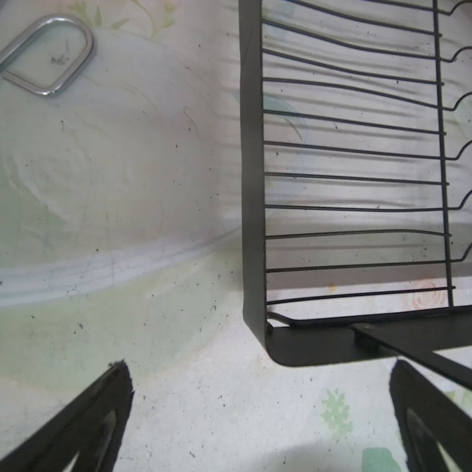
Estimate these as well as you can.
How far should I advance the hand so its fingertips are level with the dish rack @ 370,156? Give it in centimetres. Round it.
14
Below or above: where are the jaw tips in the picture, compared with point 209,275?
below
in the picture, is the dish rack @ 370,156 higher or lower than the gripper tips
higher
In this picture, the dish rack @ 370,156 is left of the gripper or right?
right
